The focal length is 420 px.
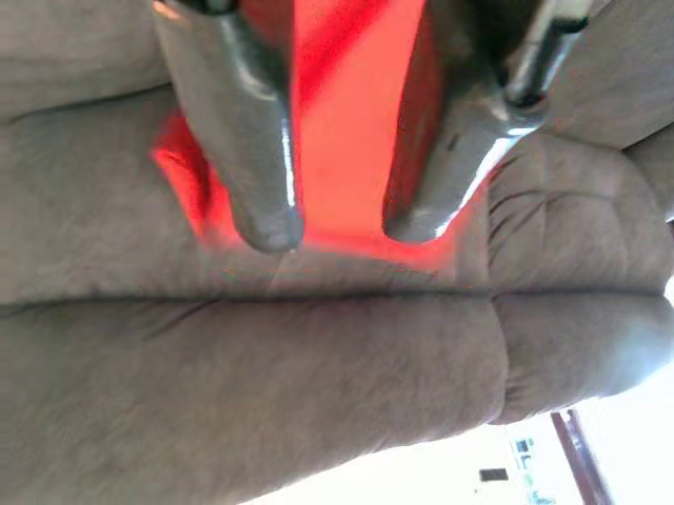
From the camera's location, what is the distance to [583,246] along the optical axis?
828 mm

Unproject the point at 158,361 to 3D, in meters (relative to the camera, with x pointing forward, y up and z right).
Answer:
(0.379, -0.100, -0.168)

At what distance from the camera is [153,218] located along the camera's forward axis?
399 mm

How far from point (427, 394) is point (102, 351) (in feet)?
1.22

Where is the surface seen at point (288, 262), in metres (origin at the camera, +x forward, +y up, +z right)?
(0.476, -0.012, -0.060)

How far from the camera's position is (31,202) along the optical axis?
1.203 ft

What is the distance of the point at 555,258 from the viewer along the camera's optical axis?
2.591 feet

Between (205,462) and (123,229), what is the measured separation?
230mm

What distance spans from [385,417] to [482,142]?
0.48m

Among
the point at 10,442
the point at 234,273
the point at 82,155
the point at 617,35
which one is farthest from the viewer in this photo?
the point at 617,35

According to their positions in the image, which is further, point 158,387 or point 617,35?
point 617,35

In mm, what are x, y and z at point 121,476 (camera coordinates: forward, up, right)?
(349, -190, -186)

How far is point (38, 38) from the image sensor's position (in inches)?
13.10

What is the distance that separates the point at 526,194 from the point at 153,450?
0.71 m

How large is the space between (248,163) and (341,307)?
449mm

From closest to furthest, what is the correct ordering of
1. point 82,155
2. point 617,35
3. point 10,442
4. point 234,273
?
1. point 10,442
2. point 82,155
3. point 234,273
4. point 617,35

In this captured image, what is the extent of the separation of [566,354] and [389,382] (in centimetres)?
40.3

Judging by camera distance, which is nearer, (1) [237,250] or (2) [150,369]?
(2) [150,369]

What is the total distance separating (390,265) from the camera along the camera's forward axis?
56.1 centimetres

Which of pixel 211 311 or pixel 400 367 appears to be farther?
pixel 400 367

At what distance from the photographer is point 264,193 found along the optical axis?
0.231ft

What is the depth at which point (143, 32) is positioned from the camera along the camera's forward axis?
360 mm

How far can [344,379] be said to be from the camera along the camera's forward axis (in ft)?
1.52
